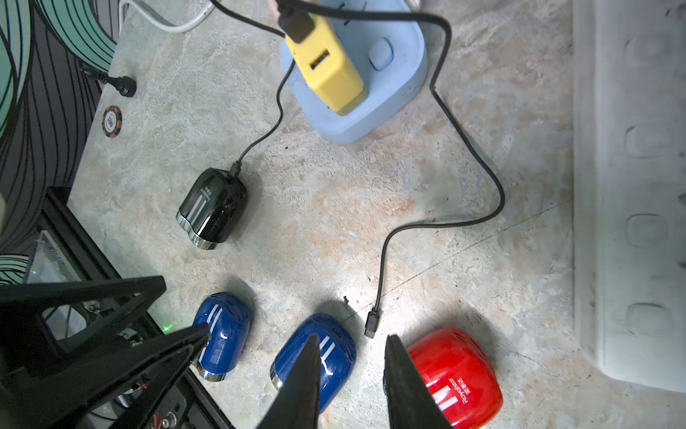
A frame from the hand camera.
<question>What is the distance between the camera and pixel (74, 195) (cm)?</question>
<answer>36.9 centimetres.</answer>
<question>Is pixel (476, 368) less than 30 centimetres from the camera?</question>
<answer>Yes.</answer>
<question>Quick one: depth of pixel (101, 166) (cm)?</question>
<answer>34.3 centimetres.</answer>
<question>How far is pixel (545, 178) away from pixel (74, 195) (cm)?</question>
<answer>58.9 centimetres.</answer>
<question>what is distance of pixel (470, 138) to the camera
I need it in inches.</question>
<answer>6.7 inches.</answer>
